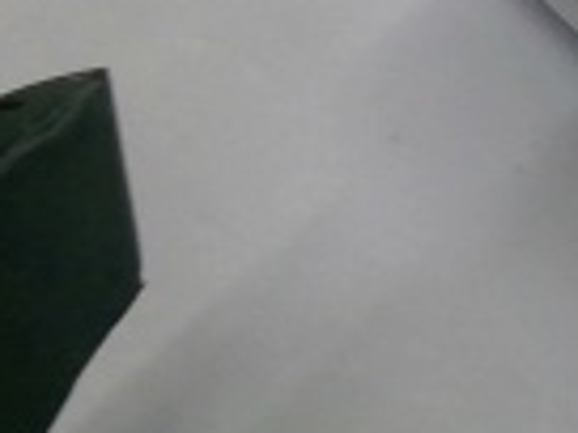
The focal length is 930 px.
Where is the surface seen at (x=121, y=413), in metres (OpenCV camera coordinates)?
(-0.021, 0.025, 0.129)

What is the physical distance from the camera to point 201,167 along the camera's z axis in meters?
0.14

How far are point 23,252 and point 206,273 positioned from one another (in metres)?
0.06

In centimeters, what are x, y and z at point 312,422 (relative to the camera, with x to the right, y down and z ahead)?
(0.4, 2.7, 12.8)

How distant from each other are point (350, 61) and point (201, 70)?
24 mm

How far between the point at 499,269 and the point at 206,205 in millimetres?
45

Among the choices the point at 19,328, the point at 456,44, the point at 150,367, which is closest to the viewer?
the point at 19,328

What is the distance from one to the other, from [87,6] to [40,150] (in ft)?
0.26

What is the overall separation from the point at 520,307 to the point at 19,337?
0.253ft

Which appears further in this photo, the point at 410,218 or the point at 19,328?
the point at 410,218

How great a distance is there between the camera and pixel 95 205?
9.3 centimetres

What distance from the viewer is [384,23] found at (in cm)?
15.6

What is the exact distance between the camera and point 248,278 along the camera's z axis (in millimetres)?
137

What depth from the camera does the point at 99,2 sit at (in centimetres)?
15.6

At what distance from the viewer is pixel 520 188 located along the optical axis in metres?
0.14

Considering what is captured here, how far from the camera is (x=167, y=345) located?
13.3 cm

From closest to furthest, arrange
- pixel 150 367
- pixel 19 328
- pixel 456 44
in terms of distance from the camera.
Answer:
pixel 19 328 < pixel 150 367 < pixel 456 44

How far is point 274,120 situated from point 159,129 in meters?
0.02

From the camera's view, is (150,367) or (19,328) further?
(150,367)

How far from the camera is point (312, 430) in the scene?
128 millimetres

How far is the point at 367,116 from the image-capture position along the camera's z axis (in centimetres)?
14.8

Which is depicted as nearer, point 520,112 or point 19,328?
point 19,328

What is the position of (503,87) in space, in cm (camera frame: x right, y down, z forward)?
(3.6, -2.2, 15.1)
